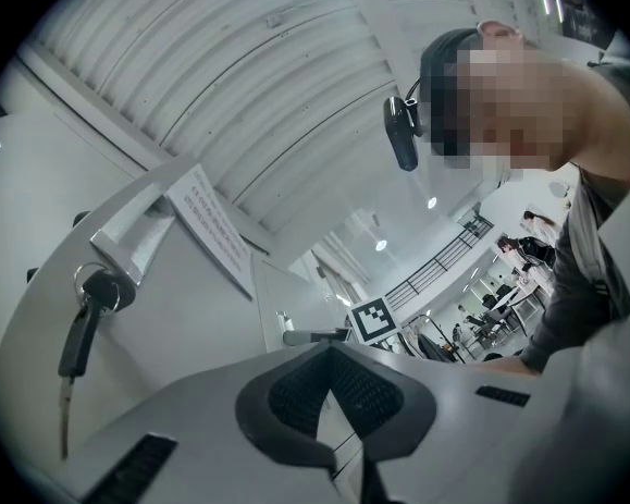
Query: Quick one: pixel column 465, row 209 nearer the lens than pixel column 452, row 170? Return a boolean.
Result: False
Query: Quick one: pixel column 458, row 260 nearer the lens than pixel column 287, row 393? Return a boolean.
Result: False
Query: Quick one: pixel column 370, row 314 nearer the lens than pixel column 287, row 265? Return a boolean.
Result: True
Query: How far is pixel column 226, row 151 from where the picture was taken? Tell me briefly.
Result: 3.5 ft or so.
